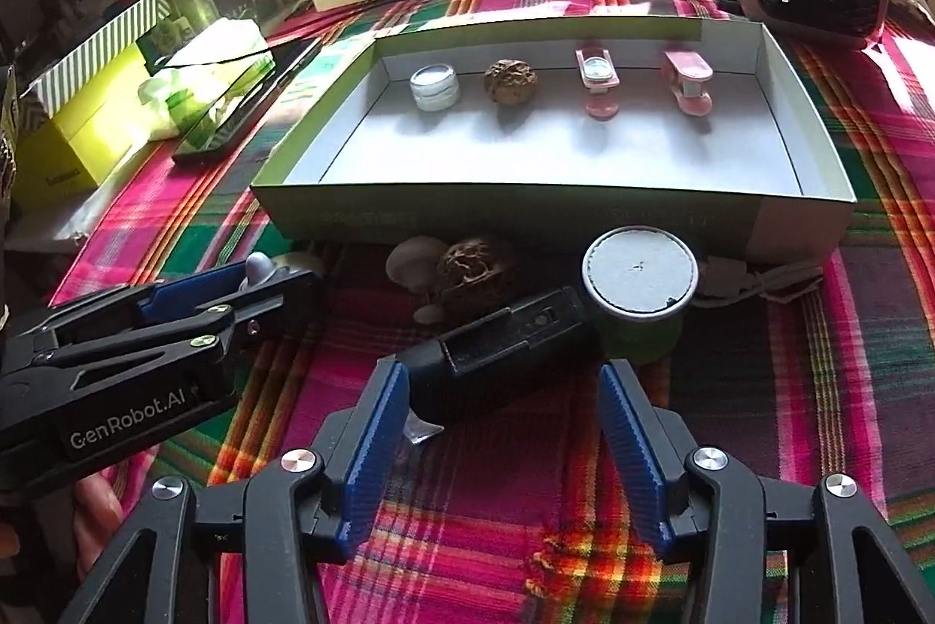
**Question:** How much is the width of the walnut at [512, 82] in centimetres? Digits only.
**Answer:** 2.7

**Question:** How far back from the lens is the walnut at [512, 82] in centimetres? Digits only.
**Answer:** 22.7

